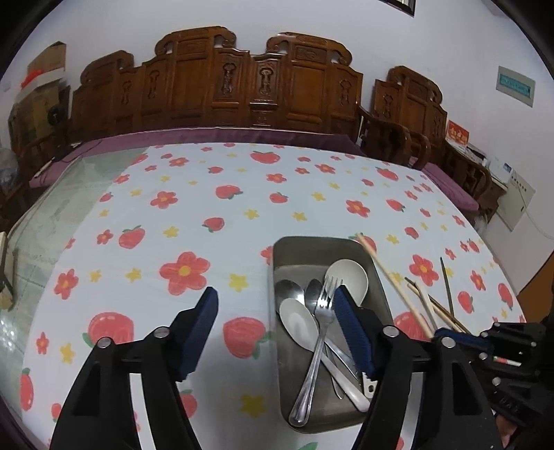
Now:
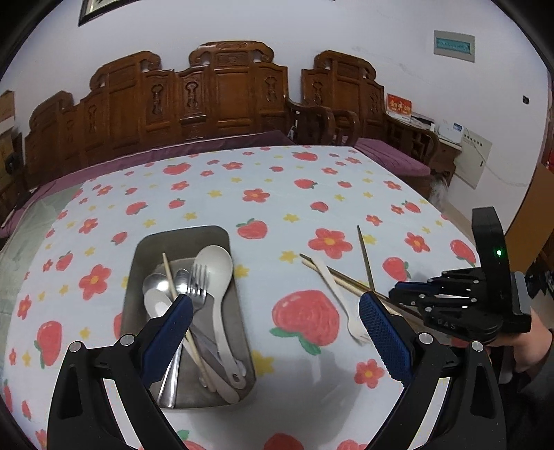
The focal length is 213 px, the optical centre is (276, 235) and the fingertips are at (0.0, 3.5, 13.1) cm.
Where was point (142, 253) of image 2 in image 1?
[275, 255]
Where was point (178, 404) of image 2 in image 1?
[311, 418]
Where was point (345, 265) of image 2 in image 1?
[435, 293]
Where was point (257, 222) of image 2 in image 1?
[366, 238]
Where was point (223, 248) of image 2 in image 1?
[359, 264]
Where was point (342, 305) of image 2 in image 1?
[435, 328]
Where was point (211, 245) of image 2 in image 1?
[346, 259]
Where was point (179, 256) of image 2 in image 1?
[303, 262]
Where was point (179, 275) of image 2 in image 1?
[311, 285]
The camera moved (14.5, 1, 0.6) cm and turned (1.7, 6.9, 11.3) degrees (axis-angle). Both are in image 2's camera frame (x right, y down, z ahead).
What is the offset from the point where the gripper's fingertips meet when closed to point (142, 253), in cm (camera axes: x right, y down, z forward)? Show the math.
Match in image 1: (275, 255)
Lens distortion: too large to triangulate
Depth ≈ 23.2 cm
Right of the camera ≈ -17.1 cm
Down from the camera ≈ 2.3 cm
From the fingertips = (right, down, depth) - fingertips = (-17.1, 2.3, 23.2) - (0.0, 3.5, 13.1) = (-17.1, -1.2, 10.1) cm
Would the fingertips close on that exact spot? no
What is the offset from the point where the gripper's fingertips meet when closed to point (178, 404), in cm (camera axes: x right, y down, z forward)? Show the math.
Match in image 1: (311, 418)
Lens distortion: too large to triangulate
Depth ≈ 14.2 cm
Right of the camera ≈ -9.5 cm
Down from the camera ≈ 16.5 cm
From the fingertips = (right, down, depth) - fingertips = (-9.5, 16.5, 14.2) - (0.0, 3.5, 13.1) = (-9.5, 13.0, 1.1) cm
Would the fingertips close on that exact spot? no
